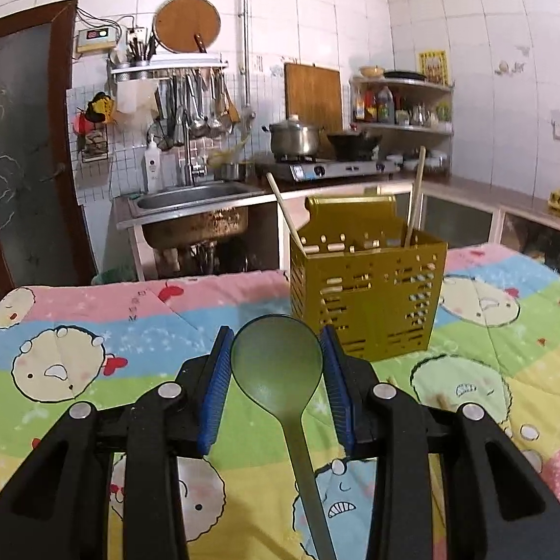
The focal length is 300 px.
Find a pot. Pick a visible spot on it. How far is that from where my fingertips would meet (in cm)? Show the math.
Where the fingertips would meet: at (275, 339), depth ≈ 13.1 cm
Pot: at (292, 137), depth ≈ 131.8 cm
Forward = object depth - fingertip depth = 131.8 - 13.1 = 118.7 cm
Right of the fingertips ≈ 7.9 cm
Down from the fingertips ≈ -60.3 cm
Distance = sqrt(forward^2 + right^2 + down^2) = sqrt(118.7^2 + 7.9^2 + (-60.3)^2) = 133.4 cm
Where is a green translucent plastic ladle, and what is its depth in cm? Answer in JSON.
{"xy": [278, 369], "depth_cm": 11.0}
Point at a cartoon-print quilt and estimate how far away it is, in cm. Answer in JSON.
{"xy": [46, 374], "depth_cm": 25.8}
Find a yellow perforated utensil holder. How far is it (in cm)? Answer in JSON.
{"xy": [366, 291], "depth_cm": 27.0}
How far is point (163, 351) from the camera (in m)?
0.318
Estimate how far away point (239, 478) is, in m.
0.185
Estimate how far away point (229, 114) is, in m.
1.419
